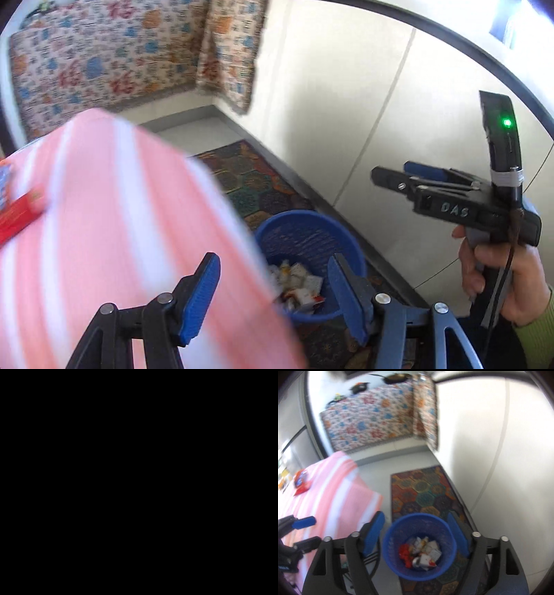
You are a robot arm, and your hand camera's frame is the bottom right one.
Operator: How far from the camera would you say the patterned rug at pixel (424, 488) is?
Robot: About 81.8 cm.
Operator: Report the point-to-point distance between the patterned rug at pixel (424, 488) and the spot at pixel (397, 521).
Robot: About 47.4 cm.
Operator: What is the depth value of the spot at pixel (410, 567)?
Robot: About 37.5 cm.
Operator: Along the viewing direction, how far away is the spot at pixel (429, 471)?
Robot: About 95.5 cm.
